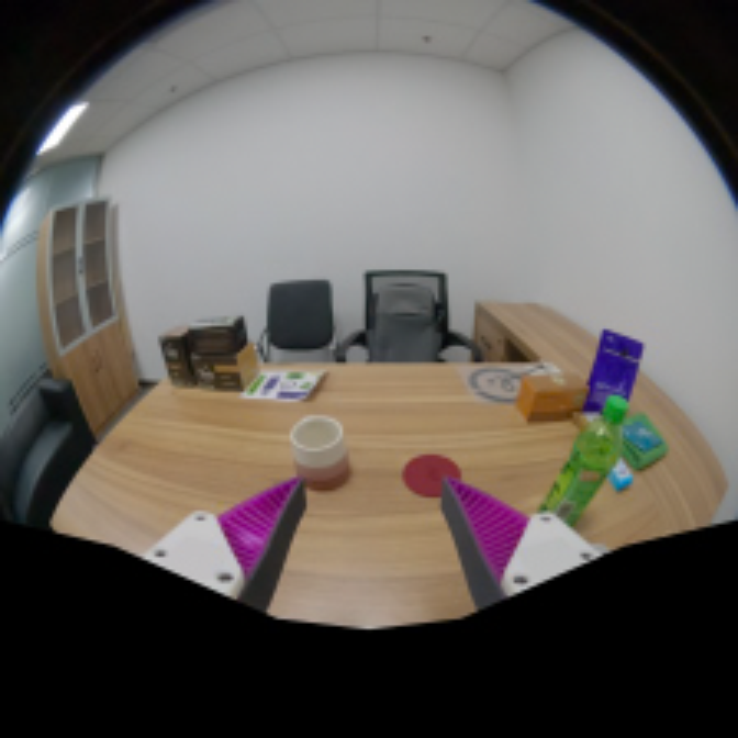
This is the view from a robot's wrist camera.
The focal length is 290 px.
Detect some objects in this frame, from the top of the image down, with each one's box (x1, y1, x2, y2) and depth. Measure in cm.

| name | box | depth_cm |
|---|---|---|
| black office chair | [336, 270, 484, 362] | 123.9 |
| black office chair | [257, 280, 336, 362] | 152.1 |
| wooden cabinet | [474, 303, 540, 362] | 111.9 |
| dark brown box | [188, 316, 247, 356] | 57.8 |
| dark brown box | [158, 326, 198, 385] | 59.9 |
| dark brown box | [191, 343, 260, 392] | 61.0 |
| orange-brown box | [517, 372, 590, 422] | 47.1 |
| green plastic bottle | [540, 395, 629, 527] | 19.9 |
| ceramic cup | [290, 415, 349, 491] | 35.5 |
| red round coaster | [402, 455, 461, 497] | 40.2 |

